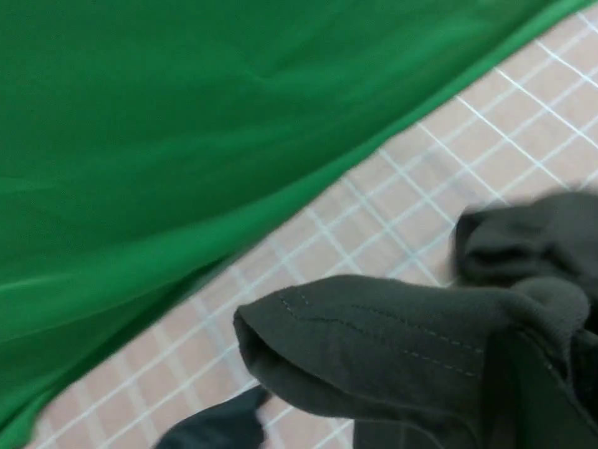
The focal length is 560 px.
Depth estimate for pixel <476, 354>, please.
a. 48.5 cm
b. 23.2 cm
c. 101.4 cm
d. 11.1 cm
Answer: d
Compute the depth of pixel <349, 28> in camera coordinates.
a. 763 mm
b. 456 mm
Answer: b
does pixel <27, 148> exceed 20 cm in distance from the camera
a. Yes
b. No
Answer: a
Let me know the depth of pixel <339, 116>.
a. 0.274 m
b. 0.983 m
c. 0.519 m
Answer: c
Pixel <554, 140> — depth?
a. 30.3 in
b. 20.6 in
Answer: b
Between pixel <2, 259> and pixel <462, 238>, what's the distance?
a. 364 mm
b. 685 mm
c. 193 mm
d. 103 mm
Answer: a
